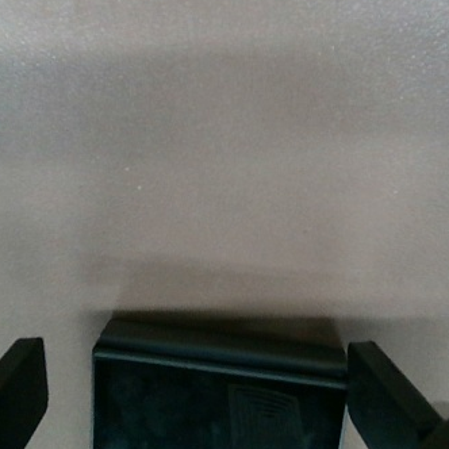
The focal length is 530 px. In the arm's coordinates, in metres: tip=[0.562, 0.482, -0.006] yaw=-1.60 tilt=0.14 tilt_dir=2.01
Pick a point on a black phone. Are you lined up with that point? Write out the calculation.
Black phone: at (221, 396)
Spot straight below the gripper: (200, 345)
Offset right in the image ~ 0.009 m
Offset up in the image ~ -0.001 m
Image right, in the arm's axes = (cos(yaw), sin(yaw)) = (cos(-1.60), sin(-1.60)) = (-0.029, -1.000)
Image up, in the arm's axes = (-sin(yaw), cos(yaw)) = (1.000, -0.029)
Move = offset right * image right + offset up * image up = 0.009 * (-0.029, -1.000) + (-0.001) * (1.000, -0.029) = (-0.001, -0.009) m
Target = tip + move = (0.562, 0.482) + (-0.001, -0.009) = (0.561, 0.473) m
Distance to move = sqrt((-0.001)**2 + (-0.009)**2) = 0.009 m
Lined up (within 0.02 m)? 0.009 < 0.02, so yes
